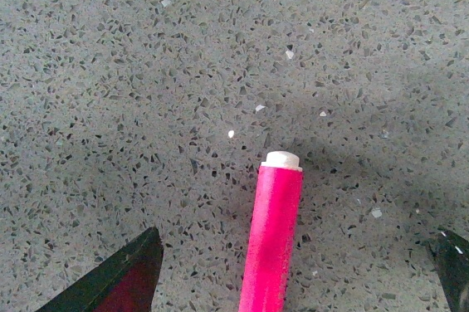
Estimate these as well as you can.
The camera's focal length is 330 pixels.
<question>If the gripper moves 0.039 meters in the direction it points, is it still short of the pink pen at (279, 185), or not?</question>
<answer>No.</answer>
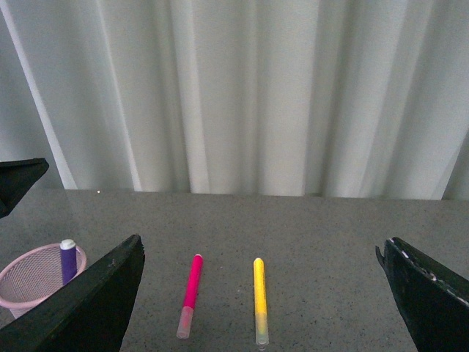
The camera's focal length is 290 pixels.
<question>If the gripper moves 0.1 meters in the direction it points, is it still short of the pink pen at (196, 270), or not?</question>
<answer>Yes.</answer>
